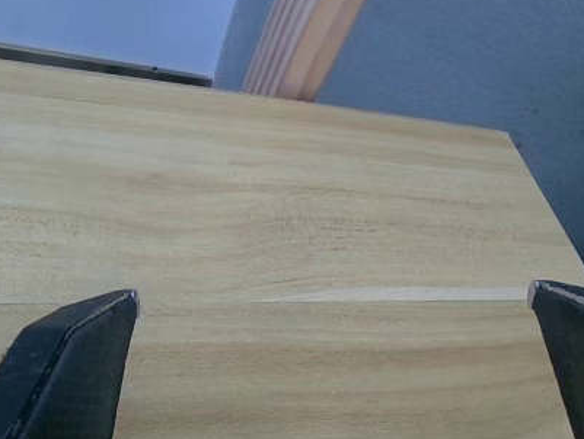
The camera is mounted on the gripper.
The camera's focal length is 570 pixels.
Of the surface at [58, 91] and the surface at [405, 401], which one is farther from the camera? Of the surface at [405, 401] and the surface at [58, 91], the one sitting further away is the surface at [58, 91].
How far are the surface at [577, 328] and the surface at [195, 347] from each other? The vector from the surface at [577, 328] to the surface at [195, 347] has a length of 11.1 centimetres.
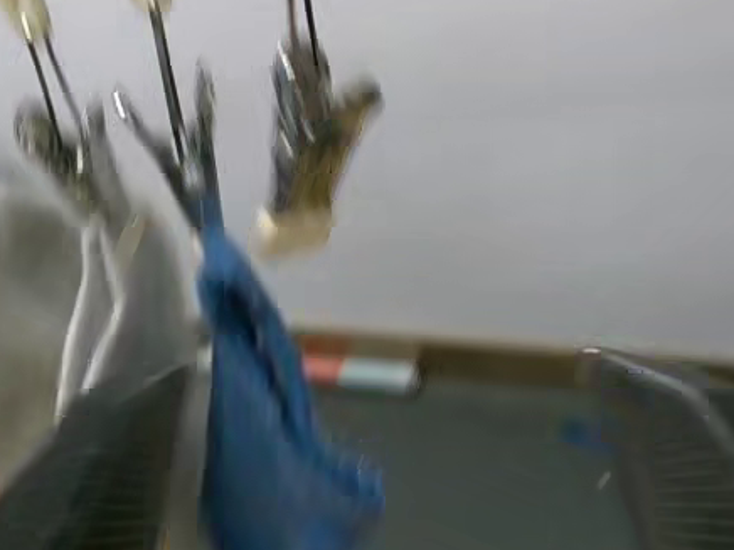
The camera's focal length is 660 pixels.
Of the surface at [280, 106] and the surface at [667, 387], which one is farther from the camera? Of the surface at [667, 387] and the surface at [280, 106], the one sitting further away is the surface at [280, 106].
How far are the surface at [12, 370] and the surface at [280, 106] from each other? The vector from the surface at [12, 370] to the surface at [280, 106] has a length of 17.1 centimetres.
